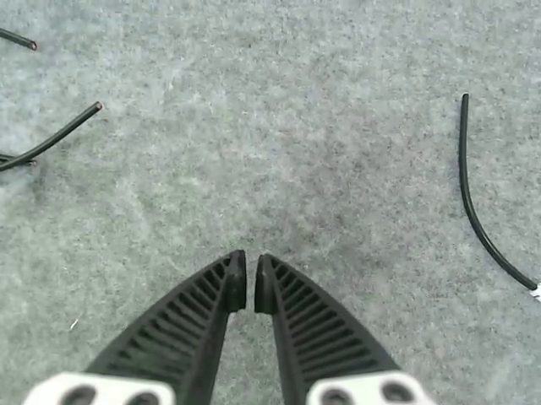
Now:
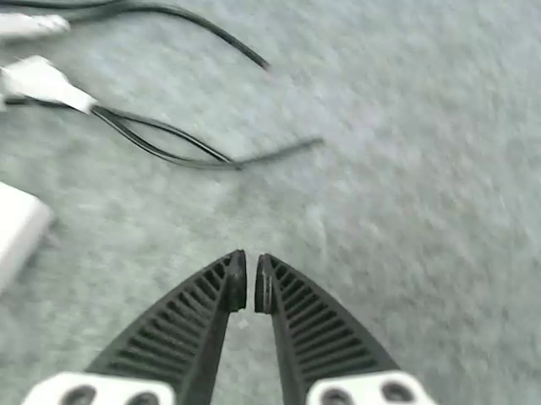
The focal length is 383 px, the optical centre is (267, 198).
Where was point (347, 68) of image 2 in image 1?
[130, 27]
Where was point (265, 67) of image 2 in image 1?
[34, 47]
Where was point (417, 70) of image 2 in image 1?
[205, 13]
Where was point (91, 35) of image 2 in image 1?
out of view
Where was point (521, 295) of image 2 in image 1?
[354, 202]
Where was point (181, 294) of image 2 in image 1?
on the gripper
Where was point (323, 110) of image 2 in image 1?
[114, 77]
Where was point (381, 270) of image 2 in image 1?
[213, 221]
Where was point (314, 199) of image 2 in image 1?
[126, 171]
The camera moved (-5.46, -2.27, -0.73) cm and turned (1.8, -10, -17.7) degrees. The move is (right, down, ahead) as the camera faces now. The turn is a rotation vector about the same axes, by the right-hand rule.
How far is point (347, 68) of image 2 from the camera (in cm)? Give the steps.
Same point in image 1: (130, 27)
Lens distortion: small
Corrected for the turn = (130, 27) rotated by (-1.8, 10, 17.7) degrees = (255, 25)
Disparity in x = 255 - 347 = -92 px
Pixels from centre = 255 - 267 = -12 px
Depth = (focal length · move right - pixels from centre · move ahead) / disparity = (383 · (-5.46) - (-12) · (-0.73)) / (-92) = (-2091.18 - 8.76) / (-92) = -2099.94 / (-92) = 22.8 cm
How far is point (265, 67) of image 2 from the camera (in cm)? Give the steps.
Same point in image 1: (34, 47)
Lens distortion: small
Corrected for the turn = (34, 47) rotated by (-1.8, 10, 17.7) degrees = (167, 23)
Disparity in x = 167 - 265 = -98 px
Pixels from centre = 167 - 267 = -100 px
Depth = (focal length · move right - pixels from centre · move ahead) / disparity = (383 · (-5.46) - (-100) · (-0.73)) / (-98) = (-2091.18 - 73) / (-98) = -2164.18 / (-98) = 22.1 cm
